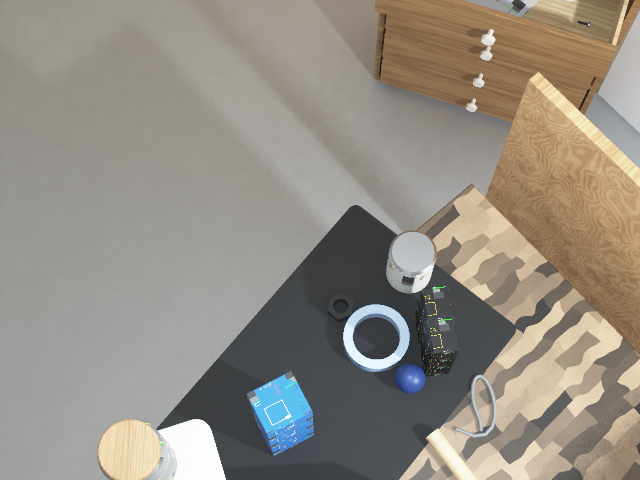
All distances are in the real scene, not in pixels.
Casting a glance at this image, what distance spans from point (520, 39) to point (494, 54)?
31.6cm

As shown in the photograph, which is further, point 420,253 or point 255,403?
point 420,253

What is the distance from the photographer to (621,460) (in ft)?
5.777

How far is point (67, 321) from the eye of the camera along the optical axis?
2680 millimetres

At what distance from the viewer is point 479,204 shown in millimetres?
1899

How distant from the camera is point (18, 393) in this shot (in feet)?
8.614

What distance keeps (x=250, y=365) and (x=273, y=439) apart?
21.0 cm

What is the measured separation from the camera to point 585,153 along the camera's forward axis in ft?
5.564

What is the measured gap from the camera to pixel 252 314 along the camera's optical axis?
2.684 m

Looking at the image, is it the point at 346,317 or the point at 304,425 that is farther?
the point at 346,317

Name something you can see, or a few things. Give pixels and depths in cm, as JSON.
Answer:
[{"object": "box", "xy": [436, 331], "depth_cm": 166.3}, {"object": "ball", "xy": [410, 378], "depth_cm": 175.6}]

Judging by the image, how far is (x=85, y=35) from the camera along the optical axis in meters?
2.926

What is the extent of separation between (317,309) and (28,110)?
1329 millimetres

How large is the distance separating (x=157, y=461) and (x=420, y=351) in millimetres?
564

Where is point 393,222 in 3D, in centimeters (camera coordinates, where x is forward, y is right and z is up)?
(275.7, 17.9, 4.3)

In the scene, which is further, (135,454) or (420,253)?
(420,253)

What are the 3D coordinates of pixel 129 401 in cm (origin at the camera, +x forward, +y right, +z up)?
(261.8, -44.1, -37.4)

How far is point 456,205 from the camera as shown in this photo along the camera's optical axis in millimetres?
1898
